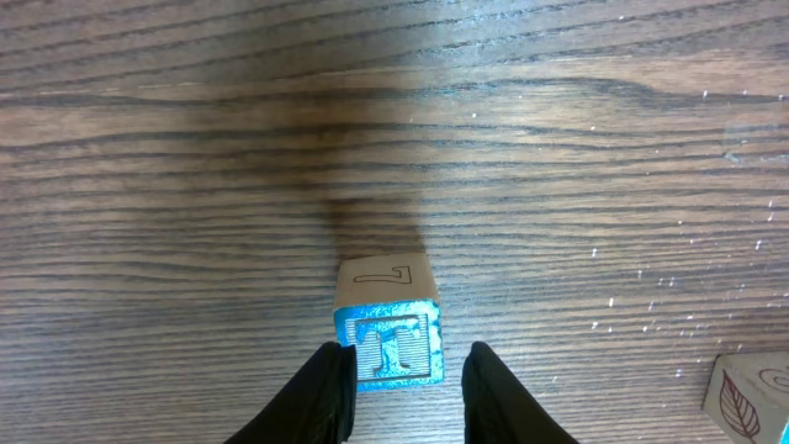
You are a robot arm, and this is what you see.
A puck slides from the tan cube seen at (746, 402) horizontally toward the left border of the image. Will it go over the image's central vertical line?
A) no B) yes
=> B)
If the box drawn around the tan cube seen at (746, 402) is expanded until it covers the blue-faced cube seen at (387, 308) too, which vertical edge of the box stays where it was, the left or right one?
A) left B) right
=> B)
